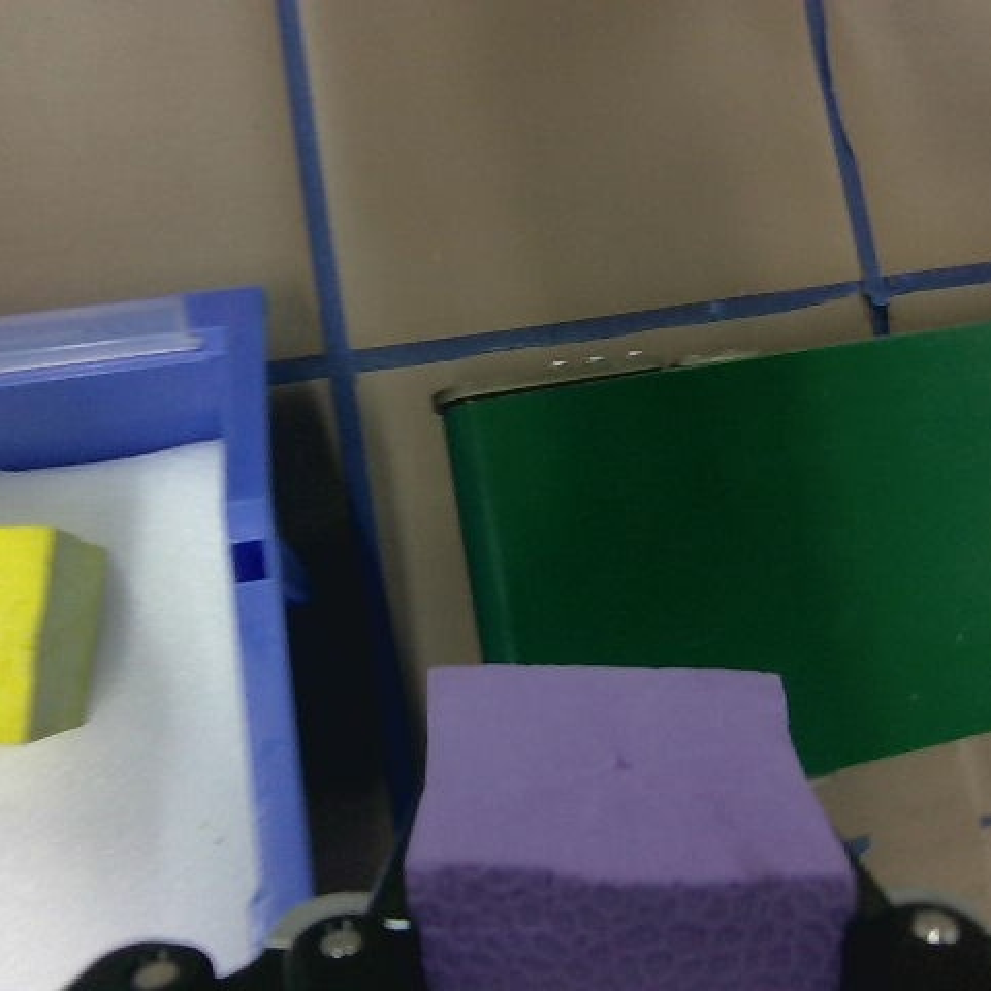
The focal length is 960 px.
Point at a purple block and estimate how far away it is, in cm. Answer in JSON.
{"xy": [624, 835], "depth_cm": 11.9}
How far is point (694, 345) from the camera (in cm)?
42.3
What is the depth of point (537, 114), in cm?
42.5
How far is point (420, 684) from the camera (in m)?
0.383
